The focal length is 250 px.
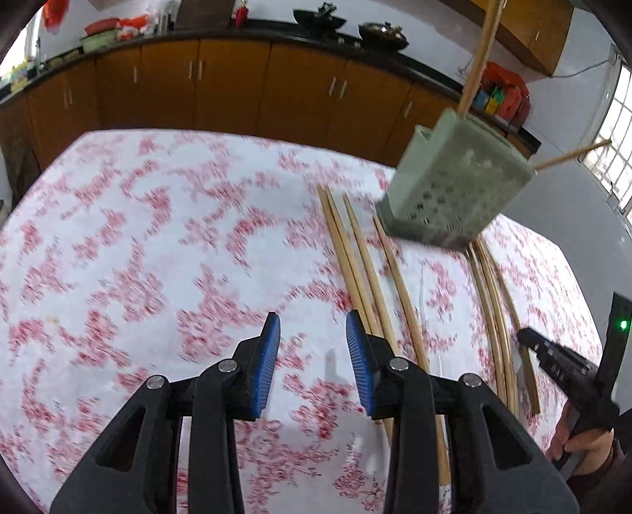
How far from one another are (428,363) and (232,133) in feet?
4.78

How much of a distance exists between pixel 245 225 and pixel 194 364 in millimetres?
125

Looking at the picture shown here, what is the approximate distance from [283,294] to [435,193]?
0.538 feet

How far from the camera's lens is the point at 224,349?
0.14 m

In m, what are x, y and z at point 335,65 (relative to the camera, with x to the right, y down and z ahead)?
(0.100, -0.955, 0.965)

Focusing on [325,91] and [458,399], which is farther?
[325,91]

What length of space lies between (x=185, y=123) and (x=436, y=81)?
180.8cm

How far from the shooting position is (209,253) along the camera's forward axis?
0.598 feet

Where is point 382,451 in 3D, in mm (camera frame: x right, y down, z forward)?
(44, 128, 121)

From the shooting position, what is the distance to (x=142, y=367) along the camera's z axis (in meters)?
0.12

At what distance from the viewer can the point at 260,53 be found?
886mm

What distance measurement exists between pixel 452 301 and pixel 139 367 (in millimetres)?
271

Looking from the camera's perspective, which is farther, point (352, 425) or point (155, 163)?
point (155, 163)

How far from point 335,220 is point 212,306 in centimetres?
14.0

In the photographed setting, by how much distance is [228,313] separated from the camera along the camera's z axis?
158 millimetres

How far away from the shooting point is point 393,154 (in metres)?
1.39

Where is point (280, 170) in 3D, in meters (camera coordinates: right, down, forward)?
(-0.040, -0.099, 0.270)

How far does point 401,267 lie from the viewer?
0.749 ft

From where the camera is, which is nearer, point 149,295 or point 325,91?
point 149,295

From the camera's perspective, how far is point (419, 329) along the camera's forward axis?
18.5 cm

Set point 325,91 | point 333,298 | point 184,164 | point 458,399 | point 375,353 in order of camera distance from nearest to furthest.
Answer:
point 458,399 < point 375,353 < point 333,298 < point 184,164 < point 325,91

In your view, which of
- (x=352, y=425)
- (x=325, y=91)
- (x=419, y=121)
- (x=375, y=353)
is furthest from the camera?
(x=419, y=121)

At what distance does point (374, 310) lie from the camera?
0.627ft
